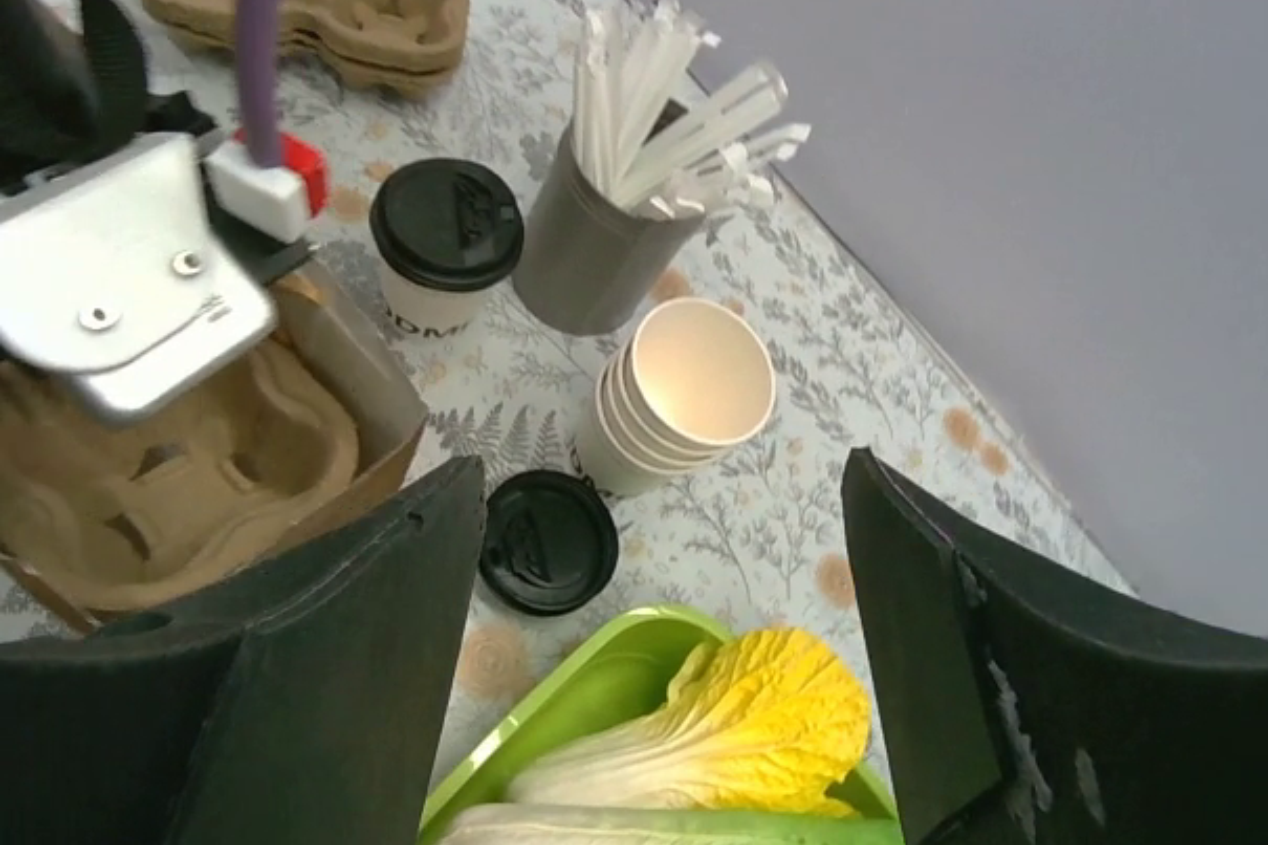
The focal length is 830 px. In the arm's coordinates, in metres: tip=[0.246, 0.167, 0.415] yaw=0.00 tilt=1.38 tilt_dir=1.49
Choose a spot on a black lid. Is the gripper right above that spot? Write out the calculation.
Black lid: at (445, 217)
Going straight down, the gripper lands at: (416, 699)
Offset right in the picture ≈ -0.033 m (measured in the arm's xy plane; from this camera angle, the point appears right of the landing spot)
Offset up in the picture ≈ 0.252 m
Picture right, in the arm's axes = (cos(yaw), sin(yaw)) = (cos(0.00), sin(0.00)) = (1.000, 0.000)
Picture up, in the arm's axes = (-sin(yaw), cos(yaw)) = (0.000, 1.000)
Move = offset right * picture right + offset up * picture up = -0.033 * (1.000, 0.000) + 0.252 * (0.000, 1.000) = (-0.033, 0.252) m
Goal = tip + move = (0.246, 0.167) + (-0.033, 0.252) = (0.213, 0.419) m
Distance to move = sqrt((-0.033)^2 + 0.252^2) = 0.254 m
Lined up (within 0.02 m)? 0.254 >= 0.02, so no
